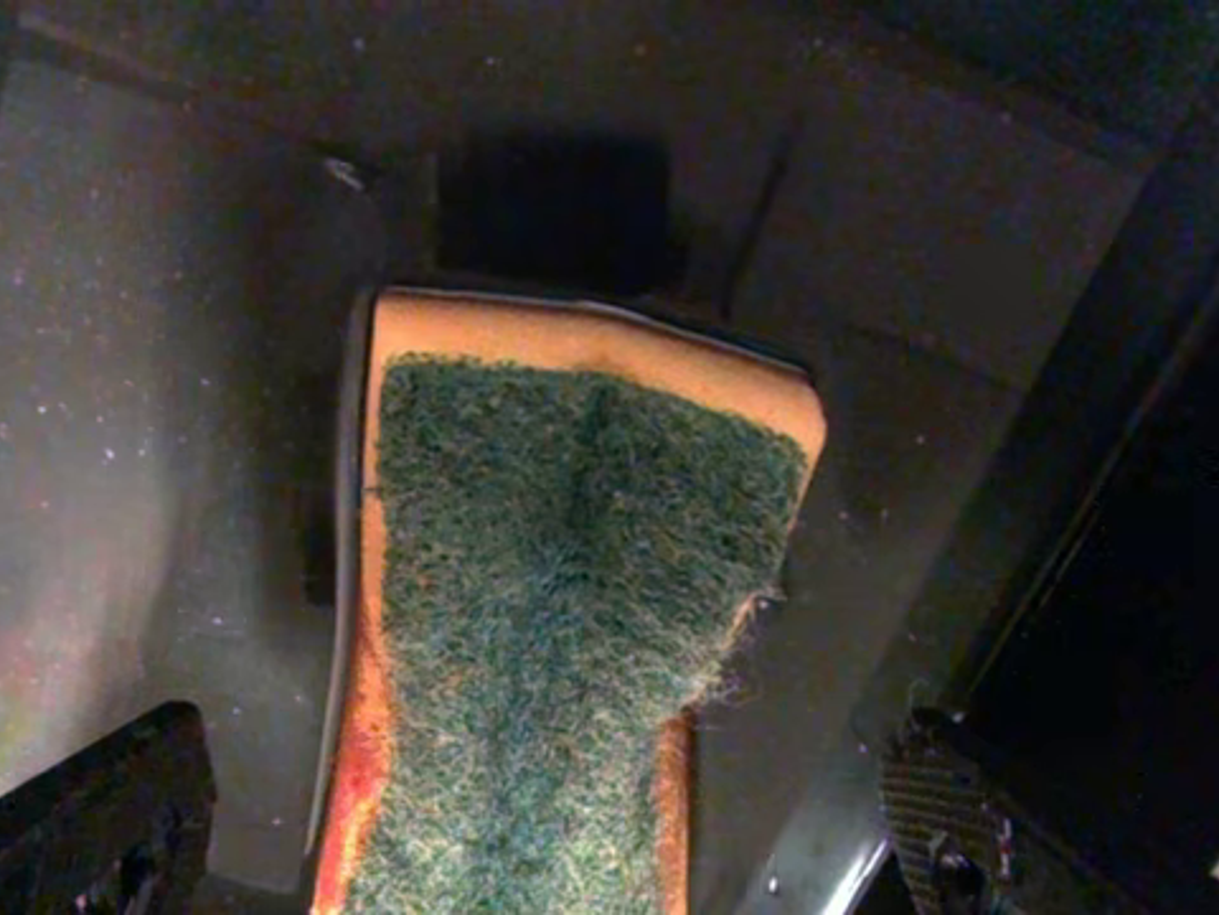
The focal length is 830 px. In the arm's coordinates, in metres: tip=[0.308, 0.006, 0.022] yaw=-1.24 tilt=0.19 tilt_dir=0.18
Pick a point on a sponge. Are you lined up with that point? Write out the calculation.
Sponge: pixel (590, 446)
Where the gripper would land: (537, 621)
Offset right in the image: about 0.006 m
Offset up in the image: about 0.033 m
Image right, in the arm's axes = (cos(yaw), sin(yaw)) = (cos(-1.24), sin(-1.24)) = (0.325, -0.946)
Image up, in the arm's axes = (-sin(yaw), cos(yaw)) = (0.946, 0.325)
Move = offset right * image right + offset up * image up = 0.006 * (0.325, -0.946) + 0.033 * (0.946, 0.325) = (0.033, 0.005) m
New position = tip + move = (0.308, 0.006) + (0.033, 0.005) = (0.341, 0.011) m
Distance to move = sqrt(0.033^2 + 0.005^2) = 0.033 m
Lined up (within 0.02 m)? 0.033 >= 0.02, so no
